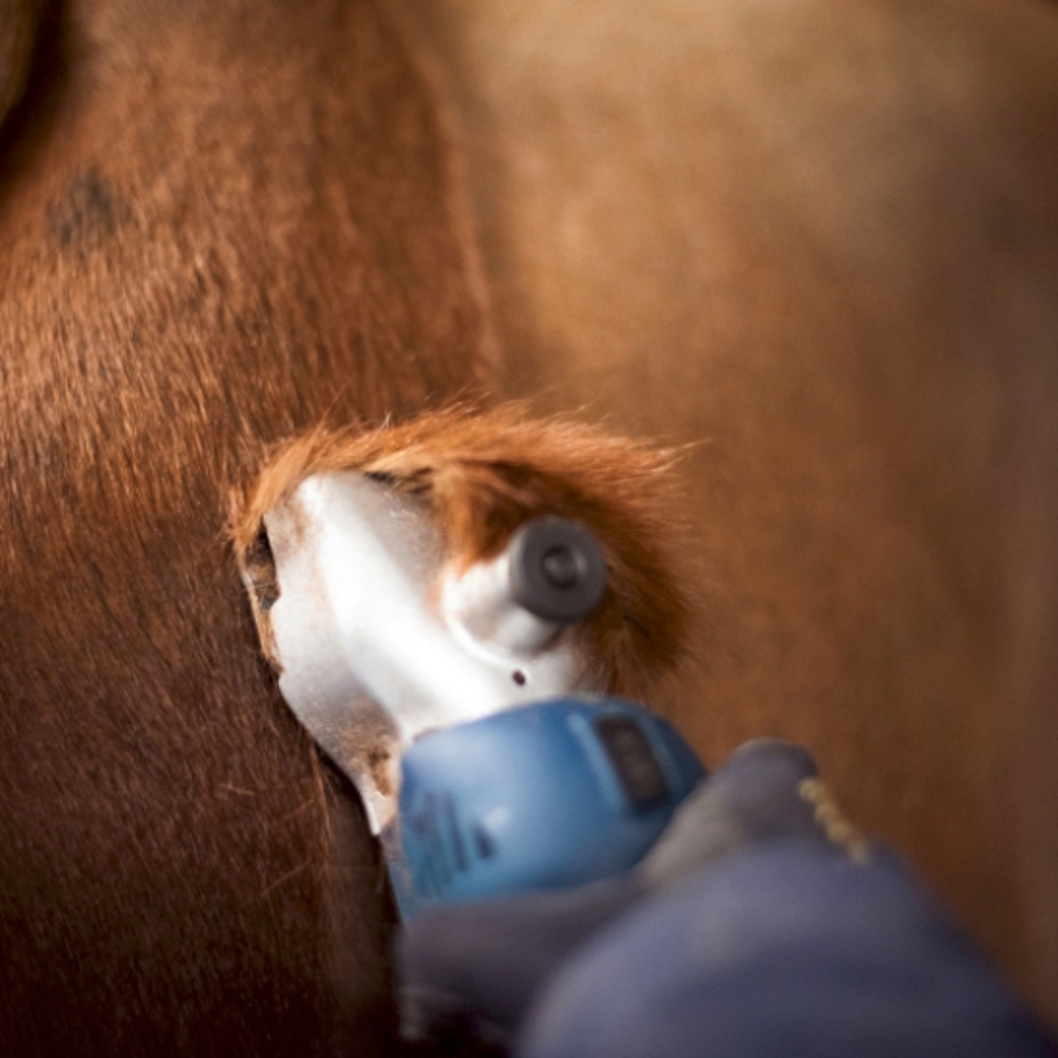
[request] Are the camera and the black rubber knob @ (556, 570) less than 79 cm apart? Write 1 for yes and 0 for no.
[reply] 1
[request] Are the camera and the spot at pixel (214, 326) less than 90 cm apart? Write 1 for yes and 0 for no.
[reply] 1
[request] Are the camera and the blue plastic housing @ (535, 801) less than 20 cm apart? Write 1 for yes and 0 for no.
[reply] 0
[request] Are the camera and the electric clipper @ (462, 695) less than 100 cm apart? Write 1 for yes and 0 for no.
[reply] 1
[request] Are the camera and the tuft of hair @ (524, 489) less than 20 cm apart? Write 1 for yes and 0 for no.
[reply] 0
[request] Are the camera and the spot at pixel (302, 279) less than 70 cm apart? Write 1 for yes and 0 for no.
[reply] 1
